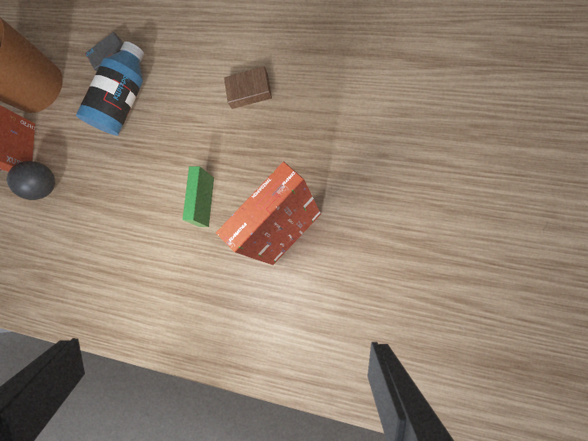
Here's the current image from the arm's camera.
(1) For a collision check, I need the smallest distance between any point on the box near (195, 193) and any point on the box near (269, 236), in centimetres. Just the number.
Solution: 7.9
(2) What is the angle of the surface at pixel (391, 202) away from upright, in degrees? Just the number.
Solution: 90
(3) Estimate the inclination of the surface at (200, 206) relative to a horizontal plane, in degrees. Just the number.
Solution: 90
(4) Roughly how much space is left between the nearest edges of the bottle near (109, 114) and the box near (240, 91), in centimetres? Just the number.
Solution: 12.7
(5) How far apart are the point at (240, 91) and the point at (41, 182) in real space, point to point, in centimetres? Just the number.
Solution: 31.0
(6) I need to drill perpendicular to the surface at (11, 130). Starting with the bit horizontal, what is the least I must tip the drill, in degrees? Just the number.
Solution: 0
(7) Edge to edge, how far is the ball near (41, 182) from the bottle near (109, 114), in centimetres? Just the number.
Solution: 8.5
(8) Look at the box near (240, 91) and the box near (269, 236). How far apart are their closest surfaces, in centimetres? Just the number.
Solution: 16.1
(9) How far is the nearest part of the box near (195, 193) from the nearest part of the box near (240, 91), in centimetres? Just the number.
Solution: 10.5
